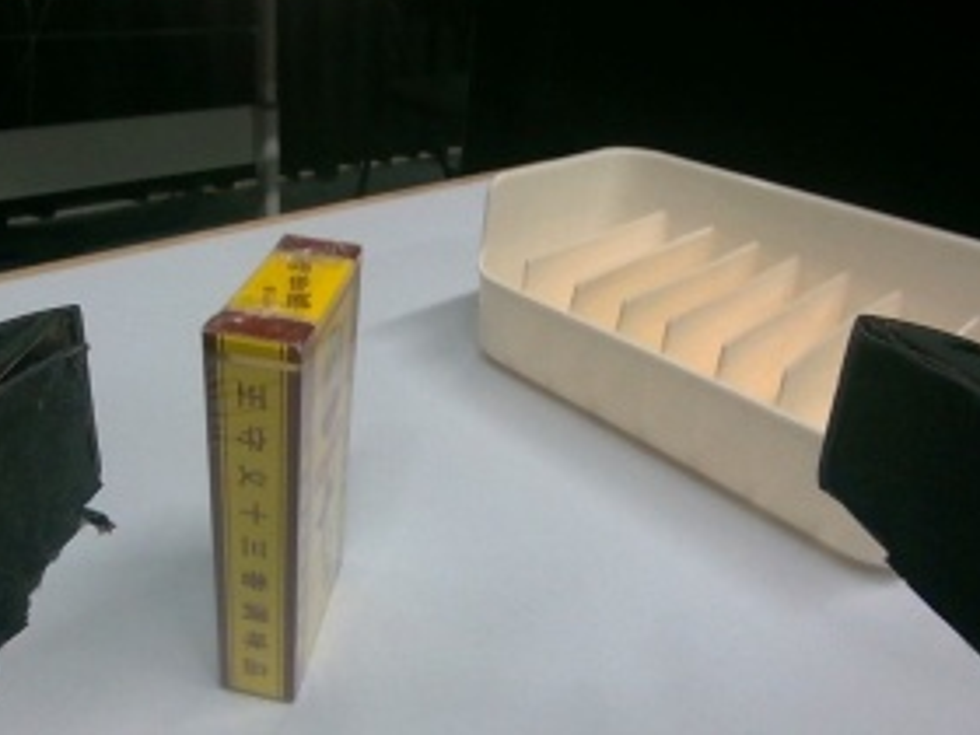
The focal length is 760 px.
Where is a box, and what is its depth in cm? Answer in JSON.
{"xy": [281, 334], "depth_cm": 16.9}
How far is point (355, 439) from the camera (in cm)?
33.6
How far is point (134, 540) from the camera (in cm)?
27.6
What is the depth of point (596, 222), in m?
0.45
